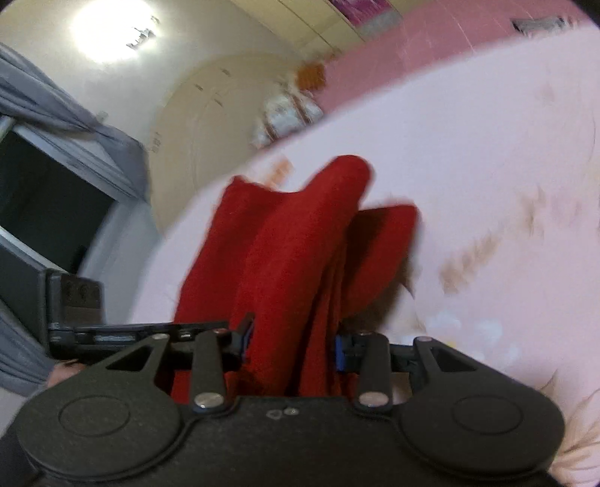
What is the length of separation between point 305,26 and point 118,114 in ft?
5.661

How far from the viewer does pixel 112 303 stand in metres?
1.080

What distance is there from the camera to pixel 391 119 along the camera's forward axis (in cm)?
25.5

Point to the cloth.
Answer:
(300,243)

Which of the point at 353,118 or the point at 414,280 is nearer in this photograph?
the point at 414,280

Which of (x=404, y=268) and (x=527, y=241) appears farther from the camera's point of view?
(x=404, y=268)

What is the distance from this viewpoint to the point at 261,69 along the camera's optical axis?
169.1 cm

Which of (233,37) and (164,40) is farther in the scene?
(233,37)

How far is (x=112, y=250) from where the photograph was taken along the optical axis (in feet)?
3.658

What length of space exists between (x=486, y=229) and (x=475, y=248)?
0.049 ft

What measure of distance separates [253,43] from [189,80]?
0.829 meters

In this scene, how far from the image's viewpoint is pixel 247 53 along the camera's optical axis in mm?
1627

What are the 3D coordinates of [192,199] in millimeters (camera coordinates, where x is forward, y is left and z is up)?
(1301, 518, 291)

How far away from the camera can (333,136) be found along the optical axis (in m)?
0.325

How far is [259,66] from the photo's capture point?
1.685 metres

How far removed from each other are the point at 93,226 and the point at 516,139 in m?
1.484

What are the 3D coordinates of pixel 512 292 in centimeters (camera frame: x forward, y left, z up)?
(11.6, -11.3, -1.8)

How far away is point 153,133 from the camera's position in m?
1.180
